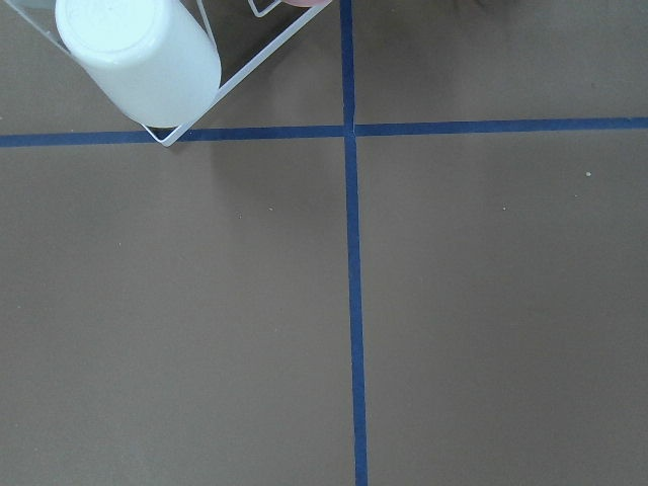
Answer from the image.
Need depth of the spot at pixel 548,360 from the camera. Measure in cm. about 38.9 cm
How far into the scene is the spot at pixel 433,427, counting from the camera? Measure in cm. about 38.7 cm
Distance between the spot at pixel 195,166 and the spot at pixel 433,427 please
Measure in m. about 0.291 m
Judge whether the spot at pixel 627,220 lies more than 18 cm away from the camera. yes
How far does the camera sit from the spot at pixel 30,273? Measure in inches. about 15.3 in
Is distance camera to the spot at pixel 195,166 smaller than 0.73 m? yes
